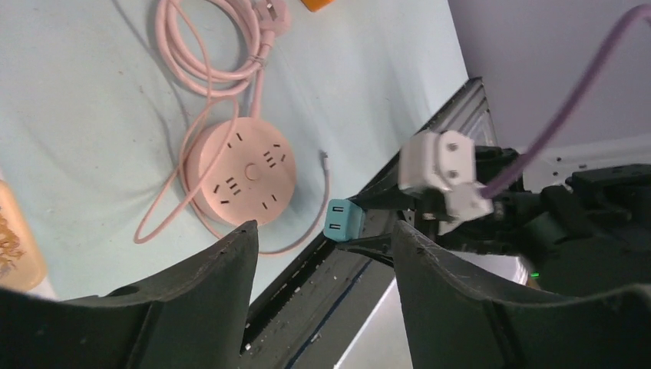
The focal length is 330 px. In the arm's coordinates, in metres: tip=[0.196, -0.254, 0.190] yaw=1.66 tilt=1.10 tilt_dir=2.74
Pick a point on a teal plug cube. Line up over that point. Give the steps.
Teal plug cube: pixel (345, 215)
Spot straight below the gripper: (181, 212)
Offset right in the picture ≈ 0.140 m
Offset up in the picture ≈ -0.005 m
Picture right, in the arm's axes = (cos(yaw), sin(yaw)) = (cos(1.66), sin(1.66)) = (-0.089, 0.996)
Picture up, in the arm's axes = (-sin(yaw), cos(yaw)) = (-0.996, -0.089)
Move = offset right × picture right + offset up × picture up = 0.140 × (-0.089, 0.996) + (-0.005) × (-0.996, -0.089) = (-0.007, 0.140) m
Goal = tip + move = (0.196, -0.254) + (-0.007, 0.140) = (0.189, -0.114) m
Distance to move = √((-0.007)² + 0.140²) = 0.140 m
Lined up already (within 0.02 m)? 0.140 ≥ 0.02, so no
